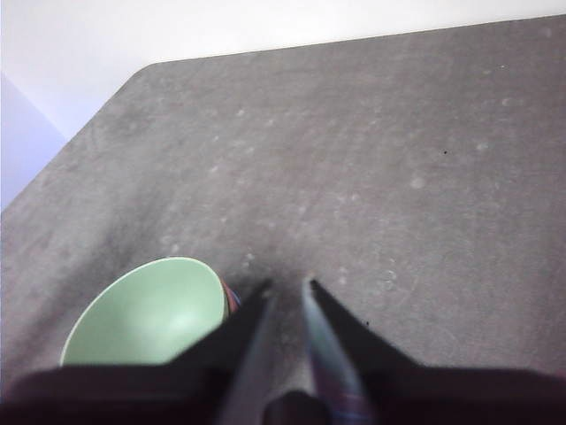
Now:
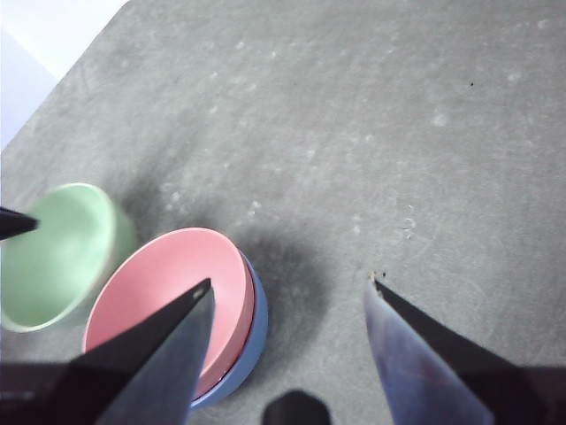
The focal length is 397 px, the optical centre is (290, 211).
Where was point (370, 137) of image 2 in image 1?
[356, 197]
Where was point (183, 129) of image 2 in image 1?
[185, 186]
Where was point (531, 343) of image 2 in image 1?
hidden
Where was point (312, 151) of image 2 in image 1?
[303, 208]
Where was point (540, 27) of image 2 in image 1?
[504, 104]
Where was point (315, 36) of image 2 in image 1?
[307, 107]
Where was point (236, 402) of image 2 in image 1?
out of view
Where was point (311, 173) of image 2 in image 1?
[302, 228]
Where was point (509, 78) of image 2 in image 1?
[478, 147]
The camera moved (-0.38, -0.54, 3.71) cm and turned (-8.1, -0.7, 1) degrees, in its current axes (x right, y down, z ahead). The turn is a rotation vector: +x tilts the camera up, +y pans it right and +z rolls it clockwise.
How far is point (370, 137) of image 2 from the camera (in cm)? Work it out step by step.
In image 1: (356, 197)
Lens distortion: small
Corrected for the turn = (356, 197) rotated by (8.1, 0.7, -1) degrees = (361, 139)
Shift in x = 361 - 370 = -9 px, too small to triangulate
Depth ≈ 44.9 cm
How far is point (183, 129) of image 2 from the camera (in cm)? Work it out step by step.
In image 1: (185, 186)
Lens distortion: small
Corrected for the turn = (185, 186) rotated by (8.1, 0.7, -1) degrees = (187, 131)
Shift in x = 187 - 183 = 4 px, too small to triangulate
Depth ≈ 58.2 cm
